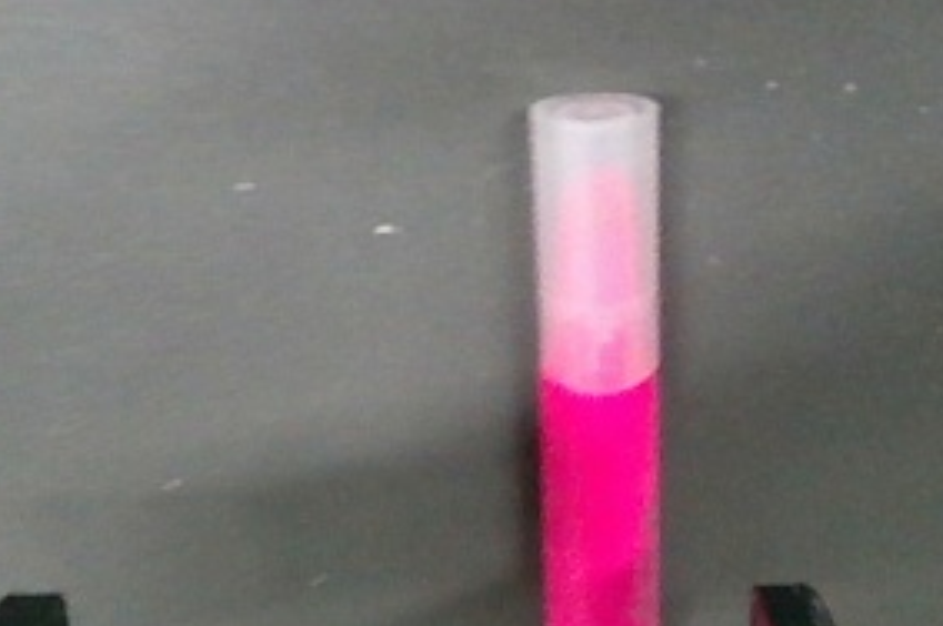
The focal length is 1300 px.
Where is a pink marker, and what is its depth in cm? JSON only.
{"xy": [594, 141], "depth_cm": 16.4}
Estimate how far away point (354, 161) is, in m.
0.169
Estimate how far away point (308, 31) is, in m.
0.164
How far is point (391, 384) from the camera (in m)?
0.179
